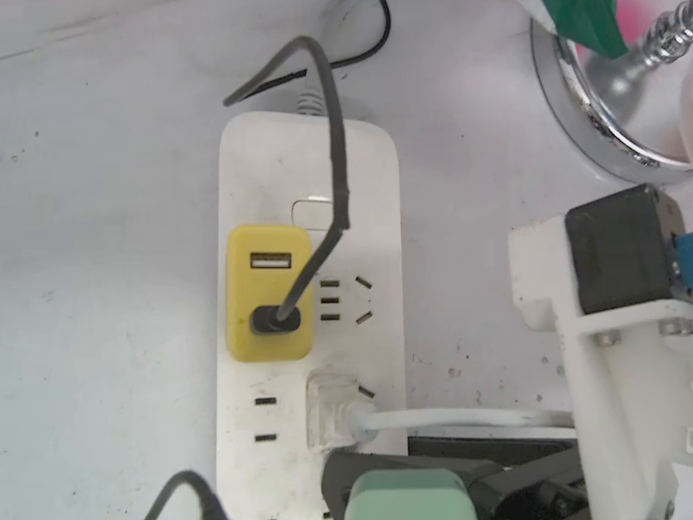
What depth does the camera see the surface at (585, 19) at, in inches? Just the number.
8.0
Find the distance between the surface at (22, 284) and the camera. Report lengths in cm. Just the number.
20.9
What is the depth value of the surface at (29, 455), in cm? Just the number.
20.2
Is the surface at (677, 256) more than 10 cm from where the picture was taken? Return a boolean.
True
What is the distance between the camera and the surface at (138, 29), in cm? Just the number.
23.0
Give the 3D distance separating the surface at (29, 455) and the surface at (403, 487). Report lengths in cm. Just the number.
16.8
